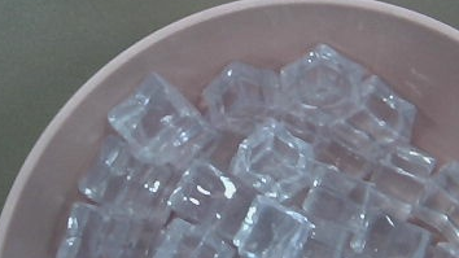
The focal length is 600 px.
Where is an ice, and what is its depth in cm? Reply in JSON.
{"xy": [162, 127], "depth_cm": 21.7}
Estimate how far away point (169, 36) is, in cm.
19.3
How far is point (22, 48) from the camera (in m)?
0.294
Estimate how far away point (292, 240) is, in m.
0.221
